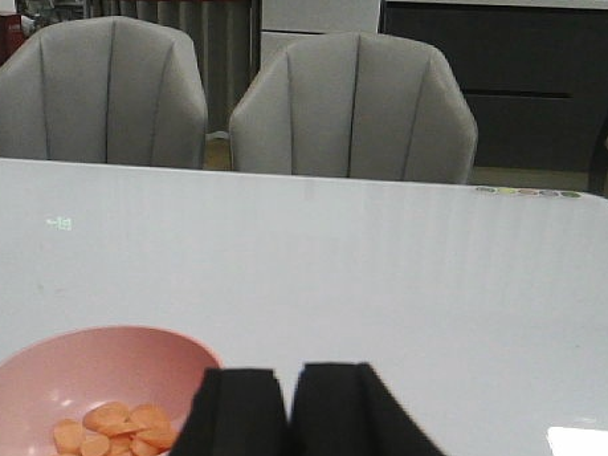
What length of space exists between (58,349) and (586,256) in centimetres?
53.1

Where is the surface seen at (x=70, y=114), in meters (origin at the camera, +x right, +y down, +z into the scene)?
(-0.473, -0.230, 1.310)

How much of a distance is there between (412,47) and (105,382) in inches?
39.36

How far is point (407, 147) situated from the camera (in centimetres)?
123.4

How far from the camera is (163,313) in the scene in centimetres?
54.5

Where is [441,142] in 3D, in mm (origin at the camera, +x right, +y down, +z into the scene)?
(244, -152, 1177)

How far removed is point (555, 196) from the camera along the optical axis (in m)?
0.858

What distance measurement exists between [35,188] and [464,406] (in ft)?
2.003

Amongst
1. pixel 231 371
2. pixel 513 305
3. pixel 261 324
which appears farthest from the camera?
pixel 513 305

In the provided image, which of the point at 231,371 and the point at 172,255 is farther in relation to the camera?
the point at 172,255

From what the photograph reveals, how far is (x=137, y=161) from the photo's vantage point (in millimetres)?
1321

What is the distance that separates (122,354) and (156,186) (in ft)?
1.537

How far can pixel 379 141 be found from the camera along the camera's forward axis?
125.6 cm

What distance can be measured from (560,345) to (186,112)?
87.7 cm

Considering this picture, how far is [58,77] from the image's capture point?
4.247 feet

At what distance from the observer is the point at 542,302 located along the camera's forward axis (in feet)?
1.944

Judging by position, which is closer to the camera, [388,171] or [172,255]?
[172,255]

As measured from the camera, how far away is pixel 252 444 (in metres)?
0.091

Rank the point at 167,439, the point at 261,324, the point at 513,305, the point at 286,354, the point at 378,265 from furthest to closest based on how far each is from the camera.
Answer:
the point at 378,265
the point at 513,305
the point at 261,324
the point at 286,354
the point at 167,439

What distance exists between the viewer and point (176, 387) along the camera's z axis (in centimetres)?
40.1

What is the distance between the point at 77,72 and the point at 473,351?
1067 millimetres

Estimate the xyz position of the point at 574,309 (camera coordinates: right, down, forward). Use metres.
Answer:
(0.235, 0.071, 0.585)

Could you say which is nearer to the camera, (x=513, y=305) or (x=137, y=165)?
(x=513, y=305)
